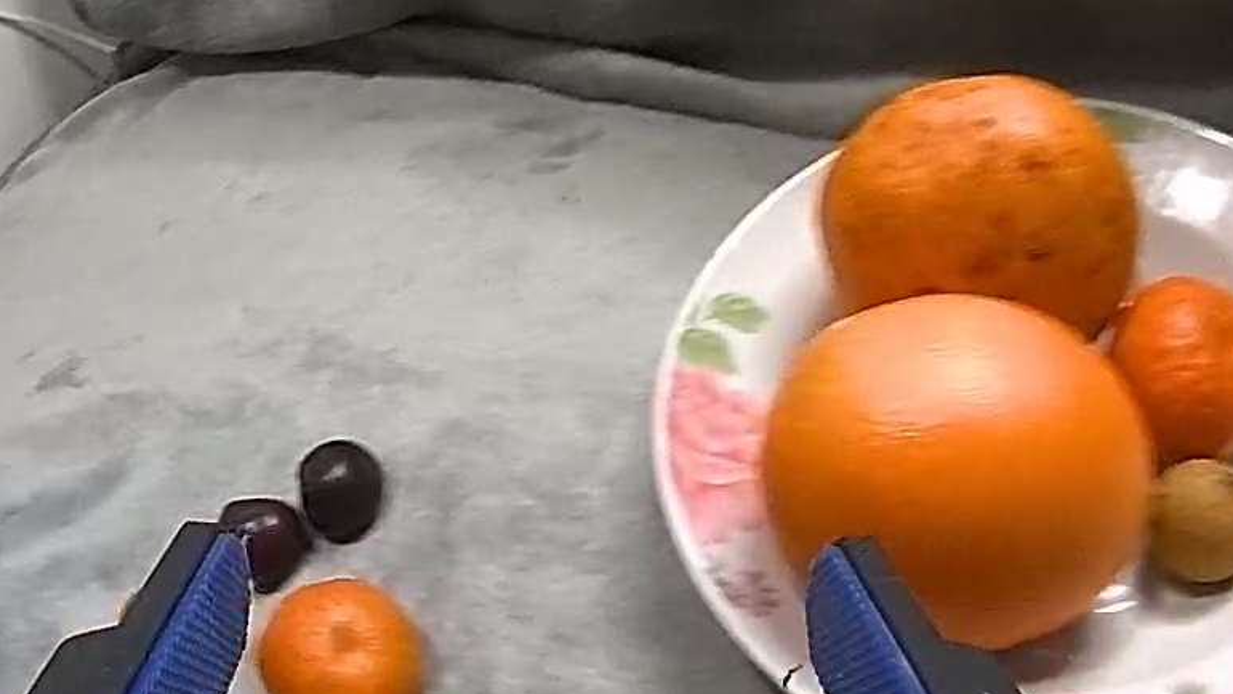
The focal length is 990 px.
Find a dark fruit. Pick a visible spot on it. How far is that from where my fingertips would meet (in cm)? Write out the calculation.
Where the fingertips would meet: at (527, 564), depth: about 12.9 cm
Dark fruit: at (337, 476), depth: about 24.5 cm
Forward = object depth - fingertip depth = 24.5 - 12.9 = 11.6 cm
Right of the fingertips: about -4.7 cm
Down from the fingertips: about 1.0 cm
Total distance = sqrt(forward^2 + right^2 + down^2) = sqrt(11.6^2 + (-4.7)^2 + 1.0^2) = 12.6 cm
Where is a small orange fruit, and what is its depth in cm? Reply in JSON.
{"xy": [337, 641], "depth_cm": 19.7}
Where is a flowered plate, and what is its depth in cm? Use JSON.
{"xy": [1200, 685], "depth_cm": 13.7}
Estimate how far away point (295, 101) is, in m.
0.42
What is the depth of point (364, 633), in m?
0.20
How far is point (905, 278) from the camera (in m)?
0.18
